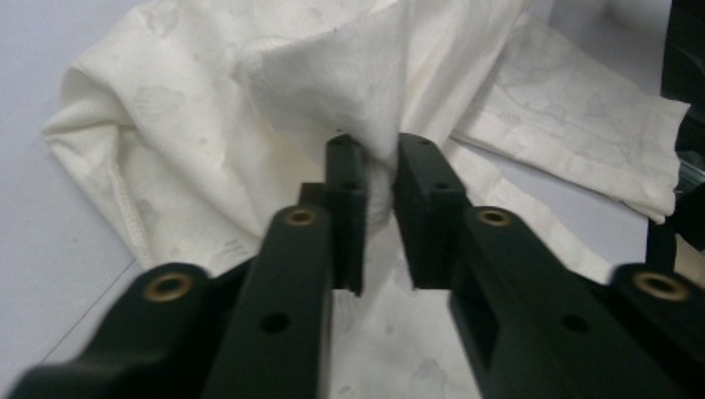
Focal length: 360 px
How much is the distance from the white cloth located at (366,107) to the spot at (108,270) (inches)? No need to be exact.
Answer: Roughly 4 in in a straight line.
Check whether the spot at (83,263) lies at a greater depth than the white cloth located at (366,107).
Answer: Yes
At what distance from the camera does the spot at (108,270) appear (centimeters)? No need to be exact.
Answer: It's about 13 cm away.
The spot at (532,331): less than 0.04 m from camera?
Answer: No
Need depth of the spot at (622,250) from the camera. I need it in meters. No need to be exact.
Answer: The camera is 0.18 m from the spot at (622,250).
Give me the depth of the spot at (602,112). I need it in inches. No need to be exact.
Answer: Estimated at 9 in.
